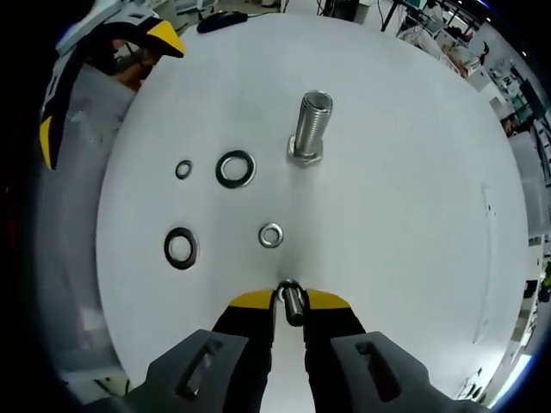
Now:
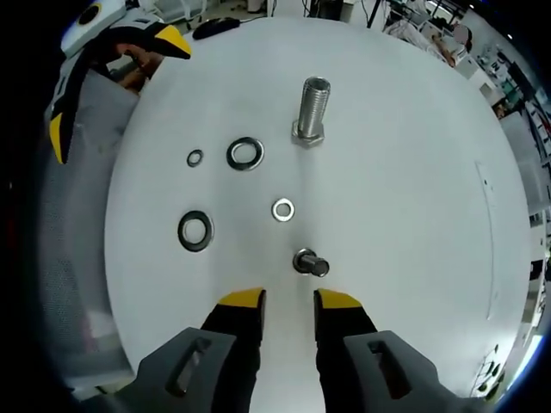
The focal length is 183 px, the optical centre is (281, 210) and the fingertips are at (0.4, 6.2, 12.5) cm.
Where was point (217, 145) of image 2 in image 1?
[207, 157]
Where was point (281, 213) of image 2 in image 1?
[269, 239]
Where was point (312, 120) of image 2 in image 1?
[310, 140]
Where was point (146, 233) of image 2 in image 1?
[135, 244]
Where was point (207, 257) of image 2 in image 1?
[193, 275]
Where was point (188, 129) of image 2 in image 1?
[179, 136]
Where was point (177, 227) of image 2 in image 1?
[164, 243]
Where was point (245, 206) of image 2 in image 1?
[233, 228]
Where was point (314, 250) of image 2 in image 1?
[301, 279]
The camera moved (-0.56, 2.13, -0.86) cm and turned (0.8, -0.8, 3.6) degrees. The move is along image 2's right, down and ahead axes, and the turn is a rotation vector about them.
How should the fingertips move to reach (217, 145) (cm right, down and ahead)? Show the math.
In image 1: (207, 157)
Lens distortion: too large to triangulate
Estimated depth ≈ 16.3 cm
Right of the camera ≈ -6.3 cm
Down from the camera ≈ -6.3 cm
Offset = (right, down, depth) − fingertips = (-6.3, -6.3, 16.3) − (0.4, 6.2, 12.5) = (-6.7, -12.5, 3.8) cm
If I closed now, would that point be between the fingertips? no
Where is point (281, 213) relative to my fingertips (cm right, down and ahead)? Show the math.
In image 1: (269, 239)
Lens distortion: small
With the camera's turn undone = (269, 239) rotated by (-0.8, 0.8, -3.6) degrees = (273, 242)
Disparity in y = 242 − 213 = 29 px
Pixels from centre = 242 − 210 = 32 px
Depth = (focal length × move down − pixels from centre × move ahead) / disparity = (183 × 2.13 − 32 × (-0.86)) / 29 = (389.79 − (-27.52)) / 29 = 417.31 / 29 = 14.4 cm
Right of the camera = (x − centre x) × depth / focal length = (281 − 281) × 14.4 / 183 = 0.0 cm
Down from the camera = (y − centre y) × depth / focal length = (213 − 210) × 14.4 / 183 = 0.2 cm
Offset = (right, down, depth) − fingertips = (0.0, 0.2, 14.4) − (0.4, 6.2, 12.5) = (-0.4, -6.0, 1.9) cm
If I closed now, would that point be between the fingertips? no
